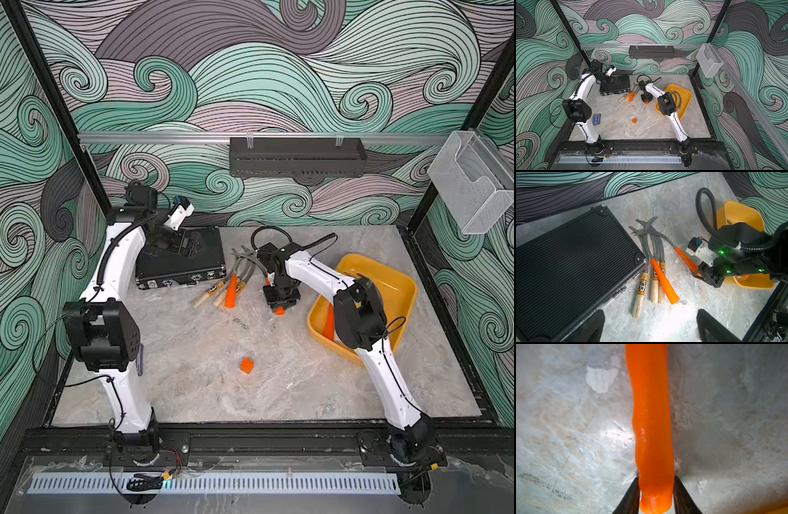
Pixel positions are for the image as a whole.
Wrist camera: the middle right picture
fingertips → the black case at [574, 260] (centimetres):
22.9
